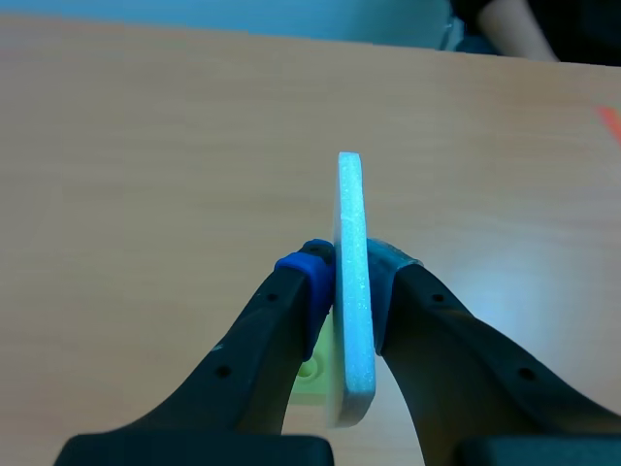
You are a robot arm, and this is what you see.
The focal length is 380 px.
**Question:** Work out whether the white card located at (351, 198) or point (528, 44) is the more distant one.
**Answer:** Point (528, 44).

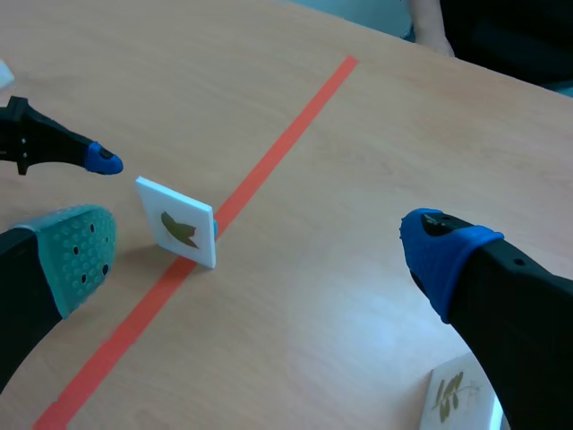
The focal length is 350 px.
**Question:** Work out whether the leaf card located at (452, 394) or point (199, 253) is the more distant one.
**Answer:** Point (199, 253).

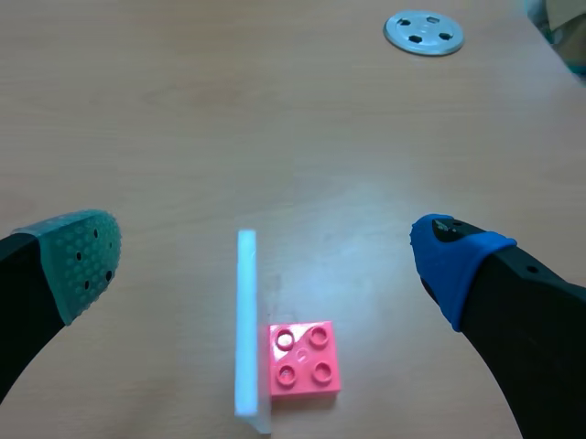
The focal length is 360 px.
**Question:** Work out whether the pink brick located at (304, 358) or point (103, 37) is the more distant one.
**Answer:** Point (103, 37).

